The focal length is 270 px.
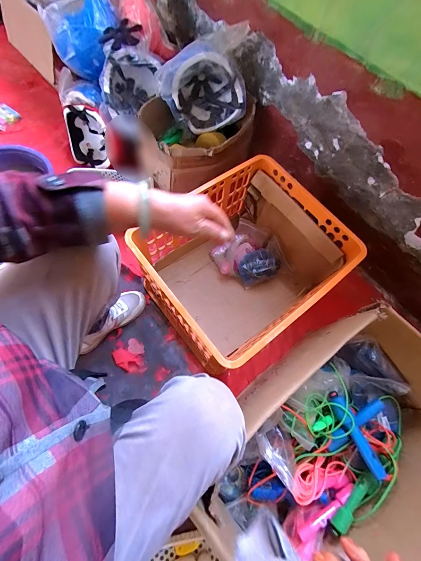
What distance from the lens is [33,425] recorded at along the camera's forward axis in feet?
0.76

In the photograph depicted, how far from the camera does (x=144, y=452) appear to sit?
31.7 centimetres

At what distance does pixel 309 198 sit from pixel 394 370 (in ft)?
1.57

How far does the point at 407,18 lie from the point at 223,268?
679mm

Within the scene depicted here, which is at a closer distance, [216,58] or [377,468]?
[377,468]

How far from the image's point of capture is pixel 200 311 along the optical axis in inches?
32.58

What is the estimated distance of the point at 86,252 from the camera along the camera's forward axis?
1.341 feet

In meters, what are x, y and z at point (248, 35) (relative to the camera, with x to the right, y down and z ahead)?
(0.109, -0.694, 0.757)

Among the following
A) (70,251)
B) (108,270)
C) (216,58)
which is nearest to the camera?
(70,251)

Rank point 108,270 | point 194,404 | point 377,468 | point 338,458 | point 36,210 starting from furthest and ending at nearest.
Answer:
point 338,458 → point 377,468 → point 108,270 → point 194,404 → point 36,210

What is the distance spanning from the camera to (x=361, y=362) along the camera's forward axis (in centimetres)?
68.5

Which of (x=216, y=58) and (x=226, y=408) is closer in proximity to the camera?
(x=226, y=408)

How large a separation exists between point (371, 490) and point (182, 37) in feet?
4.59

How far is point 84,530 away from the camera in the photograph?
216mm

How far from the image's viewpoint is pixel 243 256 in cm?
87.1

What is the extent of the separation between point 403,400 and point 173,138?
3.380 feet

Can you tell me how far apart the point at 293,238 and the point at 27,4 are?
1.33 meters

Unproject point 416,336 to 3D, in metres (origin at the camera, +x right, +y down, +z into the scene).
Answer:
(0.448, 0.122, 0.581)

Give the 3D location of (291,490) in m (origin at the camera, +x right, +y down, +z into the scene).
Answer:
(0.160, 0.412, 0.526)

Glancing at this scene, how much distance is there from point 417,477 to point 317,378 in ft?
0.88

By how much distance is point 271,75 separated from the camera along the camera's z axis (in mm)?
779

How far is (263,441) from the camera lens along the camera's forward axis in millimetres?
565

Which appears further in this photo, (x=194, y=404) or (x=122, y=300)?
(x=122, y=300)
